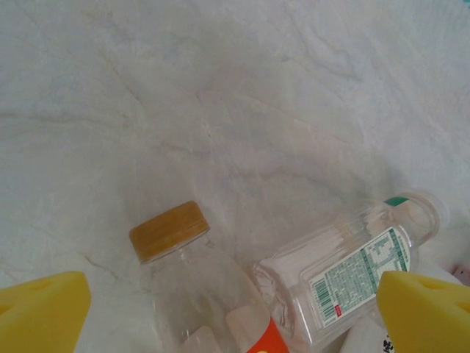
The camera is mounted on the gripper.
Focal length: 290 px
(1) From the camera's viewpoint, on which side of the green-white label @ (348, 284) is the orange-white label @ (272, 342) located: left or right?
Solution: Left.
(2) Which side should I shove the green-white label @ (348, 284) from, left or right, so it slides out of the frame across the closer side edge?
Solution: Left.
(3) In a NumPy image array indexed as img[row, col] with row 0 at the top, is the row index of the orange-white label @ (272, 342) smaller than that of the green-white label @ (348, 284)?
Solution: No.
